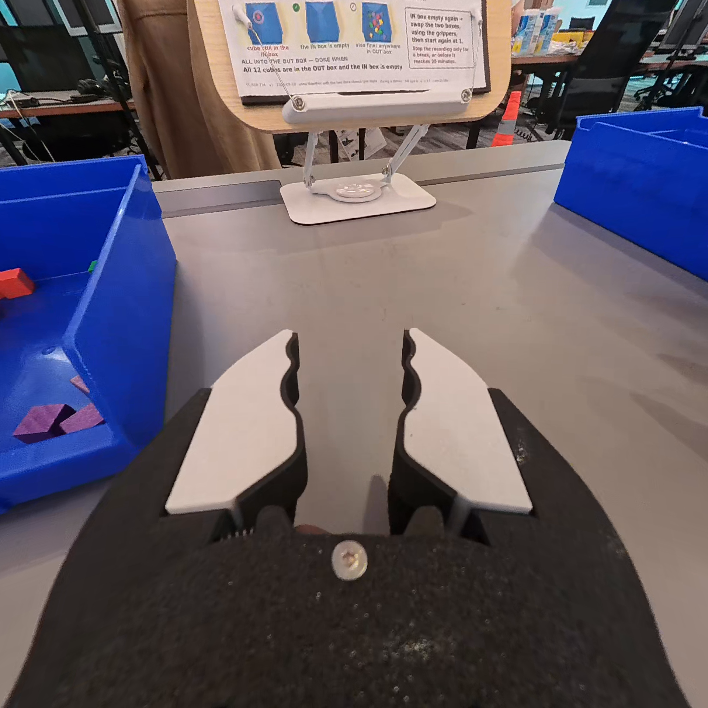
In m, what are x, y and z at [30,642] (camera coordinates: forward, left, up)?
(0.131, 0.142, -0.127)

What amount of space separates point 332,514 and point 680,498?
0.196m

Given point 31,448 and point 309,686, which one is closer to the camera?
point 309,686

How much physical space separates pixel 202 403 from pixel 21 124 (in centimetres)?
292.4

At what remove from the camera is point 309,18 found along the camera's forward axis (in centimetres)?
29.4

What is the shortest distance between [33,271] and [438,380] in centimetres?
43.9

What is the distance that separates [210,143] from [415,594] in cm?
180.2

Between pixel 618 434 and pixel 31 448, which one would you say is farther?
pixel 618 434

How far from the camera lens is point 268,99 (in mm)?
301

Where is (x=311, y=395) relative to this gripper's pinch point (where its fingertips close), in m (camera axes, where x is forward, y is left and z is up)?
(0.075, 0.030, -0.040)

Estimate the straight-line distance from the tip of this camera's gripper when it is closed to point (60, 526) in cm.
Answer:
19.1

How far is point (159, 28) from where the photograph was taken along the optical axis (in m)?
1.128

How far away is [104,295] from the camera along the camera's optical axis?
14.7cm

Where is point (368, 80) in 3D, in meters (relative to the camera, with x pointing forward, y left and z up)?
(0.317, -0.016, 0.293)

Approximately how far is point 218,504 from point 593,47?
3192 millimetres

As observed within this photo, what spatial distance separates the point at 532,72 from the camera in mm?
2274

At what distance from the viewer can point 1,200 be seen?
0.908ft

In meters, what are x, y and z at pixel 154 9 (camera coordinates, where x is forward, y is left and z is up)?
(1.092, 0.734, 1.268)

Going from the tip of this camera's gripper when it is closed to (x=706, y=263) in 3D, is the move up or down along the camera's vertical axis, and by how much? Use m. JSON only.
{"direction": "up", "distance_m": 0.083}

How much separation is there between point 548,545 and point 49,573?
0.222 metres

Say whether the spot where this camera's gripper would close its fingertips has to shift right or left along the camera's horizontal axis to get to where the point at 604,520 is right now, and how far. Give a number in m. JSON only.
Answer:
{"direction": "right", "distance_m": 0.050}

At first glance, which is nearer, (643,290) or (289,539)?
(289,539)

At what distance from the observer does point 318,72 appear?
0.306 meters

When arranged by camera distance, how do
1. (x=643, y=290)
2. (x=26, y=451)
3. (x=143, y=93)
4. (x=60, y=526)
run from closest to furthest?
(x=26, y=451)
(x=60, y=526)
(x=643, y=290)
(x=143, y=93)

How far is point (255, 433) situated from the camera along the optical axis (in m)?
0.077

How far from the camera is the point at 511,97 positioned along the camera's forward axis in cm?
146.9

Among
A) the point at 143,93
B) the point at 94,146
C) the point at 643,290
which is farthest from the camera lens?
the point at 94,146
